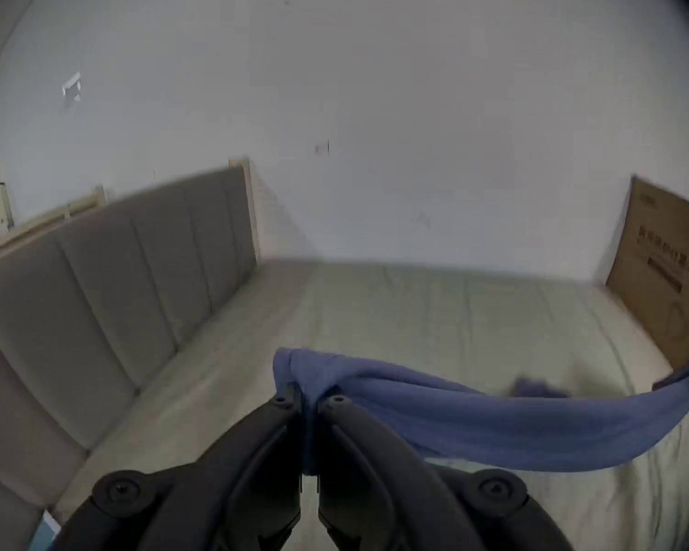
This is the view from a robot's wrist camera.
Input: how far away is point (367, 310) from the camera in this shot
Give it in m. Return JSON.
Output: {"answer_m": 0.629}
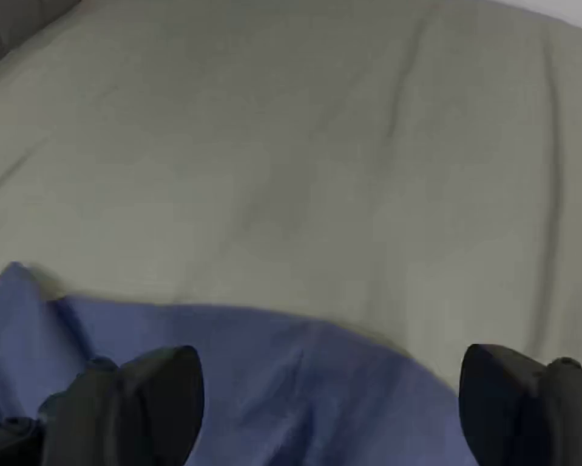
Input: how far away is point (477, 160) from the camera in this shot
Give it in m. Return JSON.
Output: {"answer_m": 0.250}
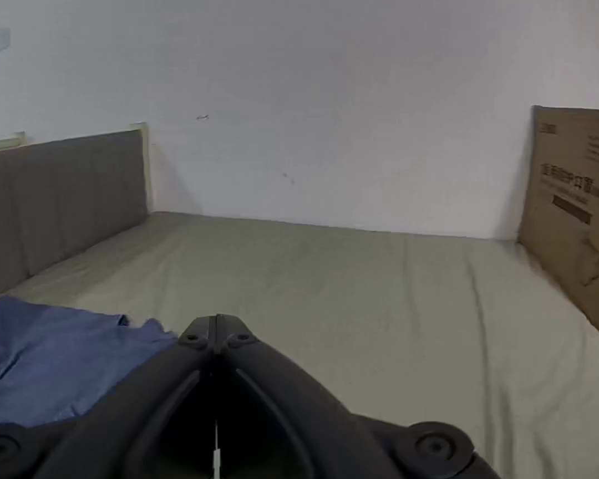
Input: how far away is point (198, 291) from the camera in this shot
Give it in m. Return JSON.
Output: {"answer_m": 0.693}
